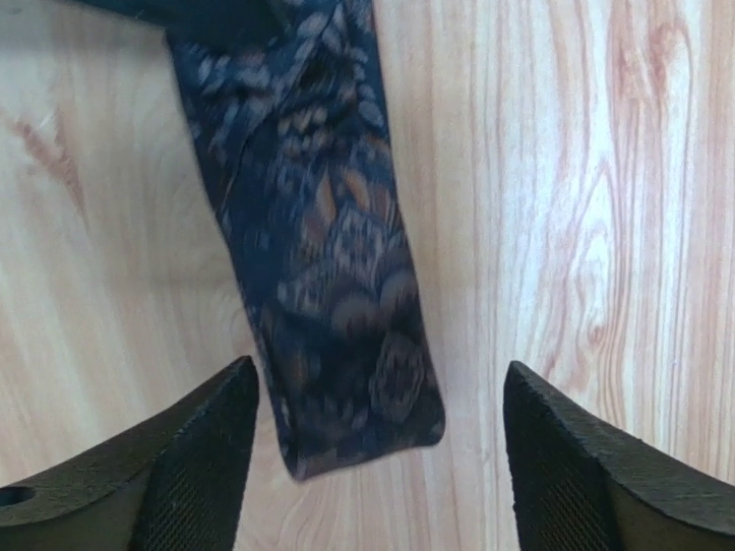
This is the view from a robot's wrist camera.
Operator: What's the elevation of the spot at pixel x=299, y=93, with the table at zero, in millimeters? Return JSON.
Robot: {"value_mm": 19}
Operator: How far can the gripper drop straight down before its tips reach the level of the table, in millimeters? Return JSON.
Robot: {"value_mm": 28}
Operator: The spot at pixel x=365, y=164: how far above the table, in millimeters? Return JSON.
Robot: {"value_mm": 18}
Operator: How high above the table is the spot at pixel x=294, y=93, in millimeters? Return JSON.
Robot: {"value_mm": 19}
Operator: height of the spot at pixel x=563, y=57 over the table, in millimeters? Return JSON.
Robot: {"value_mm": 0}
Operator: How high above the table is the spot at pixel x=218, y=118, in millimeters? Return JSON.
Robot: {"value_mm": 19}
